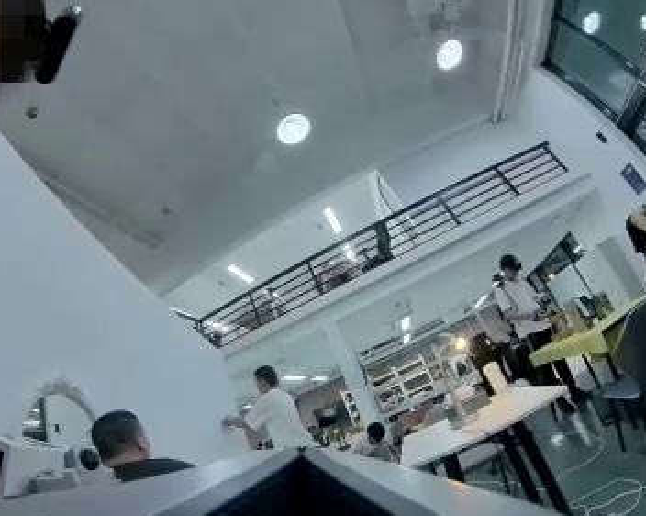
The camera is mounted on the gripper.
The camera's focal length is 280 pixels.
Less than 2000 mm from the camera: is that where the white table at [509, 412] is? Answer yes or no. Yes
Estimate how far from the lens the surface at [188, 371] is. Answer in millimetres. 2038
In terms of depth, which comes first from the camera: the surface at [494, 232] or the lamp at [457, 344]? lamp at [457, 344]
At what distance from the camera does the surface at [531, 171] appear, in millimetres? 4441
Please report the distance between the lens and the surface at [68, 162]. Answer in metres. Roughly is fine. 3.72
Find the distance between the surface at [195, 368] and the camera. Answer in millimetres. 2156
